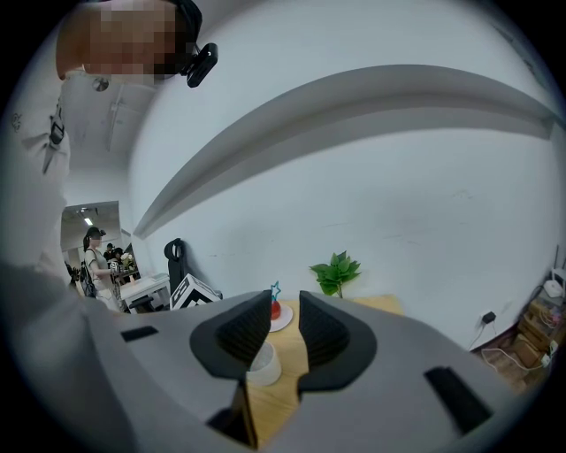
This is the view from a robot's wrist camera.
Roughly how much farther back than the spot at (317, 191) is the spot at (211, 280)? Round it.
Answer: The spot at (211, 280) is farther by 37 centimetres.
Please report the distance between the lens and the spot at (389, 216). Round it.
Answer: I'd estimate 39 centimetres.
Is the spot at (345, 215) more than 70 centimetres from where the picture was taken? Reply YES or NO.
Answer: NO
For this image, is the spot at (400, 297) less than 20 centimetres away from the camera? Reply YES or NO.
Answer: NO
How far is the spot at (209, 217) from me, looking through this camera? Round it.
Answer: 75 centimetres, roughly.
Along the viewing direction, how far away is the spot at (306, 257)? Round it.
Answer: I'd estimate 54 centimetres.
